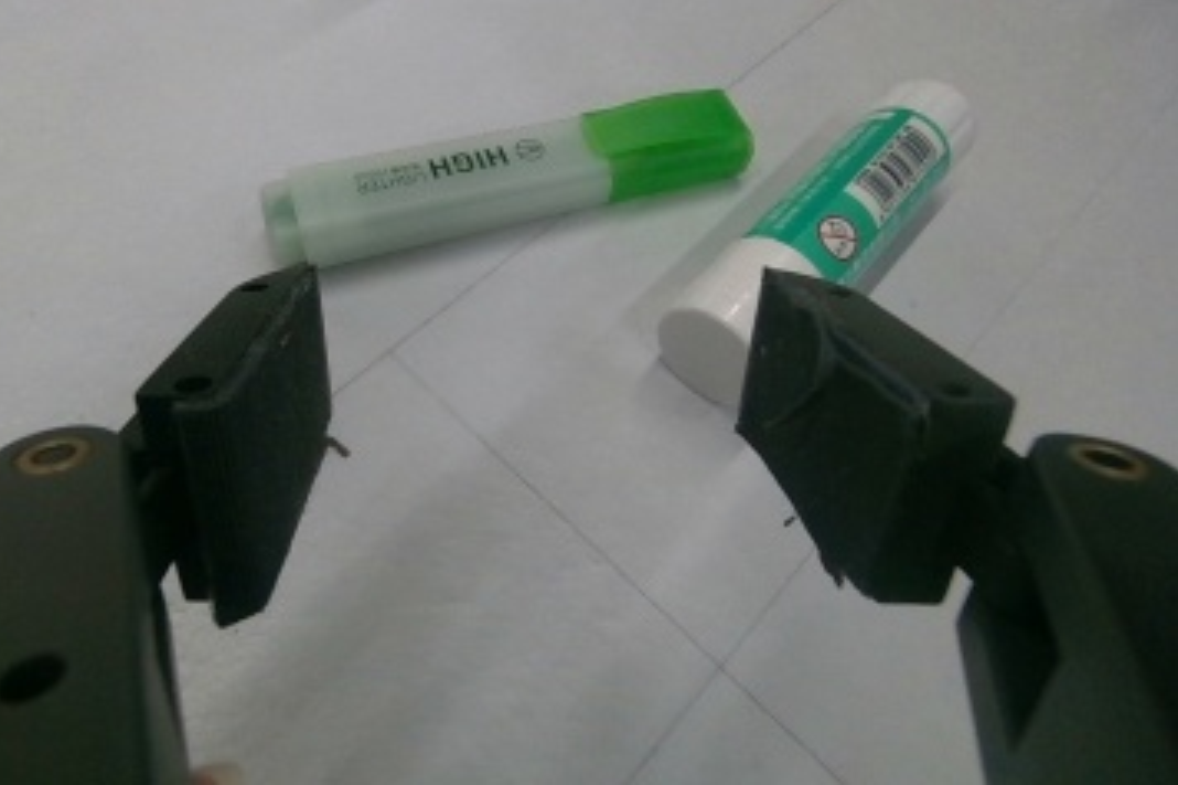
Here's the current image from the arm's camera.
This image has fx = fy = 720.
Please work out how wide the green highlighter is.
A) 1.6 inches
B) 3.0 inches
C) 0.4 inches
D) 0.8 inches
D)
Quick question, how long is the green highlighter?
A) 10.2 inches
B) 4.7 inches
B)
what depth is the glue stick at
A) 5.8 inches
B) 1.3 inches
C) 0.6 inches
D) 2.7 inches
A)
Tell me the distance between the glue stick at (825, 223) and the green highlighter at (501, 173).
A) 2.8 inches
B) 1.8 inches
A)
